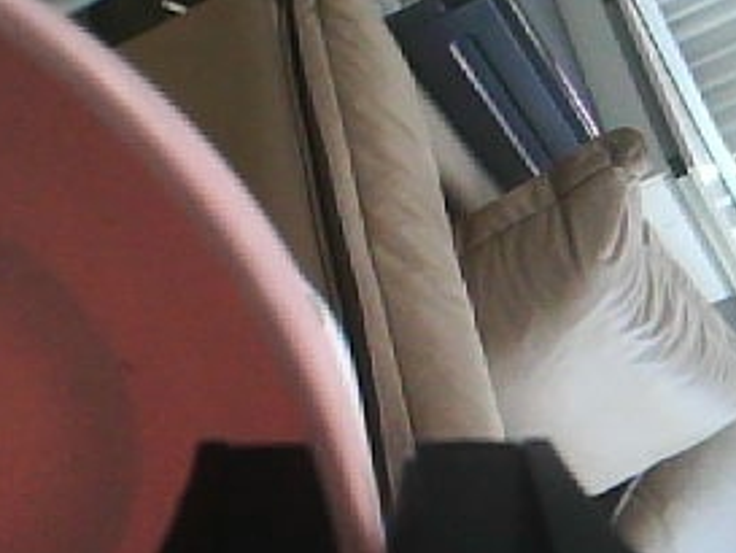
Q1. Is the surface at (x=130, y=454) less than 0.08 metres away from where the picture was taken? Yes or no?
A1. No.

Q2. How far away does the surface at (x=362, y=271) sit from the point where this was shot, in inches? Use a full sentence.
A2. The estimated depth of the surface at (x=362, y=271) from the camera is 54 inches.

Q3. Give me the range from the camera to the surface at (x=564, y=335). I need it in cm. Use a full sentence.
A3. Along the camera's viewing axis, the surface at (x=564, y=335) is 173 centimetres out.

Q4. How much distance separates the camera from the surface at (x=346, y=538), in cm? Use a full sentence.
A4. The distance from the camera to the surface at (x=346, y=538) is 10 centimetres.

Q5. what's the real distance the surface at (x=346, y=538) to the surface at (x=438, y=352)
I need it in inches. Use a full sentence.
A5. A straight line from the surface at (x=346, y=538) to the surface at (x=438, y=352) would be 49 inches long.

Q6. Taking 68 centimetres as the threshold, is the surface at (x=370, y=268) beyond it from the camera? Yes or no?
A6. Yes.

